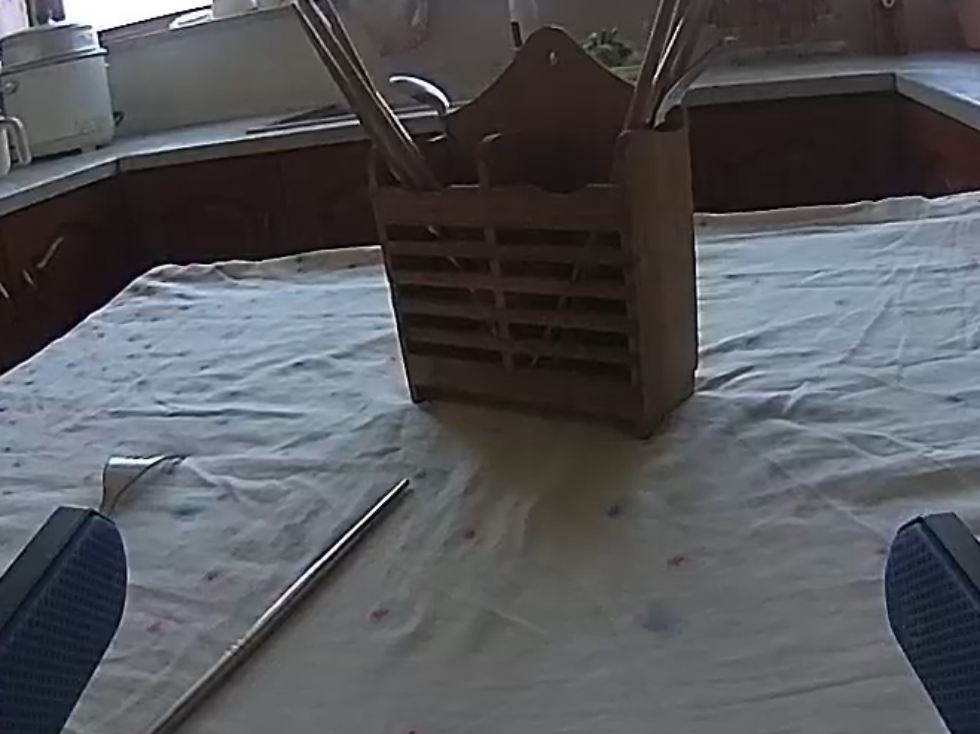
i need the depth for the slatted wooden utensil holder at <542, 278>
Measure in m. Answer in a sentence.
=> Measured from the camera, the slatted wooden utensil holder at <542, 278> is 0.417 metres away.
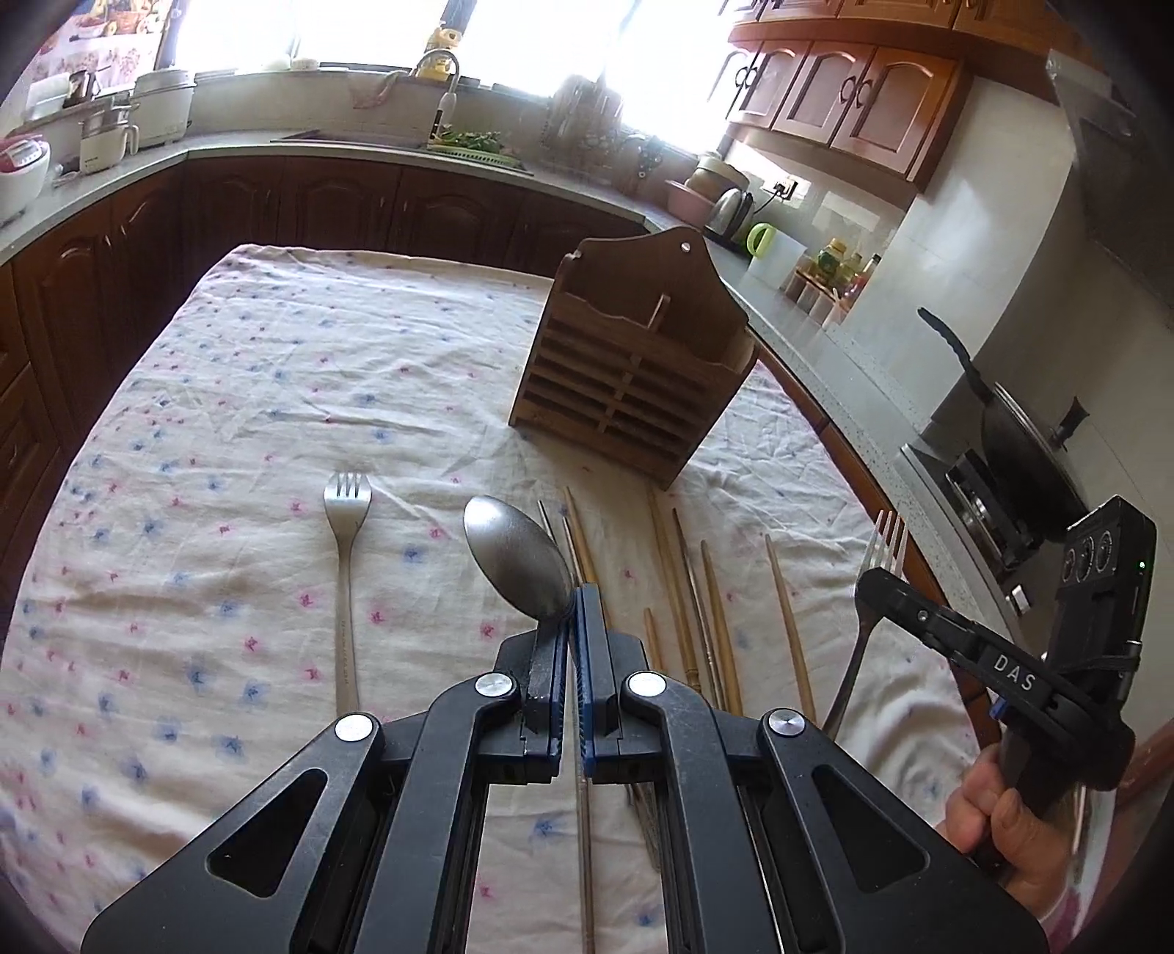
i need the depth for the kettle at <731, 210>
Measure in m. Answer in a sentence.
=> Measured from the camera, the kettle at <731, 210> is 1.225 metres away.
